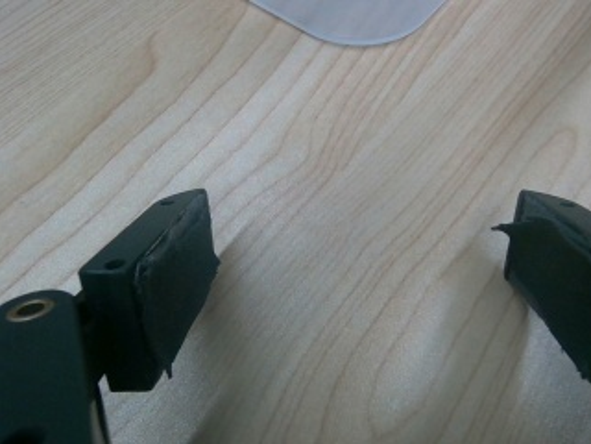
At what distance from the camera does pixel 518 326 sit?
0.092 m

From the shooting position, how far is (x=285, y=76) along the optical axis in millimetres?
130

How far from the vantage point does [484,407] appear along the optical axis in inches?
3.36

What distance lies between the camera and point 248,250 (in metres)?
0.105

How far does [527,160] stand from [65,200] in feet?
0.431

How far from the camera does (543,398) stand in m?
0.085

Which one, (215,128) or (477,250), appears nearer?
(477,250)

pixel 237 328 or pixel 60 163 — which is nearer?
pixel 237 328

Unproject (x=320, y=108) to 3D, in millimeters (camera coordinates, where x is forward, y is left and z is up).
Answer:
(123, -8, 35)

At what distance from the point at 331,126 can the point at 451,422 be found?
0.276 ft

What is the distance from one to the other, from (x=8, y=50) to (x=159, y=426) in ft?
0.436

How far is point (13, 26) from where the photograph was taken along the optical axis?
0.147 metres

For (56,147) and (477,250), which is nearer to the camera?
(477,250)

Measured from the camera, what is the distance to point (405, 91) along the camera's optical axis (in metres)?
0.124

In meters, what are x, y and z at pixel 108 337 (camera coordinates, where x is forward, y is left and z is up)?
(0.066, 0.030, -0.018)

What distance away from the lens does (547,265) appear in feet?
0.240

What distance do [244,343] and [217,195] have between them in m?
0.041
